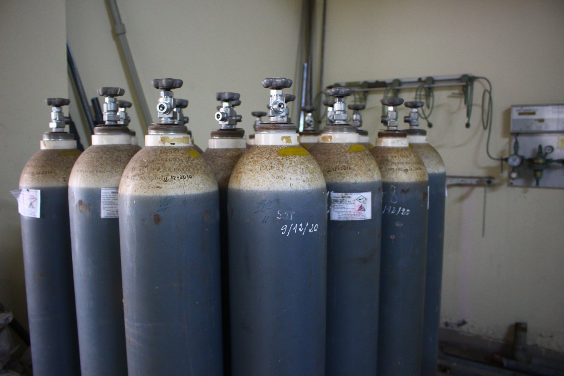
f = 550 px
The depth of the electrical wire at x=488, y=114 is 2.62 metres.
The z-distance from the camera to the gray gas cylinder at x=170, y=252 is 1.21 metres.
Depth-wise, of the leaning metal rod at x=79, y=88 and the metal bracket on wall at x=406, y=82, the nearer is the leaning metal rod.
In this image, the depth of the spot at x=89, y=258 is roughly 1.35 metres.
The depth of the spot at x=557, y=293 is 2.54 metres.
